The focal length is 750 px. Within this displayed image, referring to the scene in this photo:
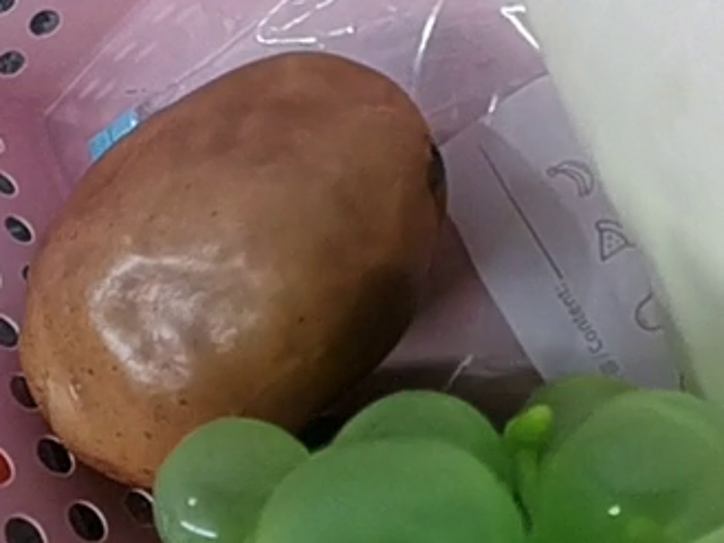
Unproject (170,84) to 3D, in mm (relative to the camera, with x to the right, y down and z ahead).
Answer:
(-48, -47, 182)

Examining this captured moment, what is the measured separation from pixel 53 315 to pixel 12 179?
0.077 meters

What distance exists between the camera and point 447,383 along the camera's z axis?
0.140m

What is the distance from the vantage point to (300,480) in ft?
0.228

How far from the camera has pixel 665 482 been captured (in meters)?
0.065

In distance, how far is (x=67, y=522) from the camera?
0.128 meters

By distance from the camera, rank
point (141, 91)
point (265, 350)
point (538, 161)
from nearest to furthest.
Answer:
point (265, 350) → point (538, 161) → point (141, 91)

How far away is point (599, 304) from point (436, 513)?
0.254 ft

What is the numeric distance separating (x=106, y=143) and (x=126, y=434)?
0.093 metres

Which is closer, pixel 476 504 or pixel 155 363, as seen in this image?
pixel 476 504

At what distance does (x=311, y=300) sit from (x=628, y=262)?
0.059 m

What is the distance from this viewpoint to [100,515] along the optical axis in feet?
0.444

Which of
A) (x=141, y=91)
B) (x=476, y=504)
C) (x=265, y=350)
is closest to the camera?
(x=476, y=504)

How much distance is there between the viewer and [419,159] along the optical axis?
117 mm

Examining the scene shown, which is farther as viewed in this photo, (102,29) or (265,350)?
(102,29)

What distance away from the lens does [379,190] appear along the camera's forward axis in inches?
4.37

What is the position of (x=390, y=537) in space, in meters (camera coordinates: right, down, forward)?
(0.002, 0.023, 0.063)

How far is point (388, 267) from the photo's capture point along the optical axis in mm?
113

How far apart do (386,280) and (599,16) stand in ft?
0.163

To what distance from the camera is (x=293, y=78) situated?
11.6 cm

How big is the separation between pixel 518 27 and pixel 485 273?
50 mm

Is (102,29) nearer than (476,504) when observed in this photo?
No

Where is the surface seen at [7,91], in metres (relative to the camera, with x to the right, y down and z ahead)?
(-0.096, -0.049, 0.185)
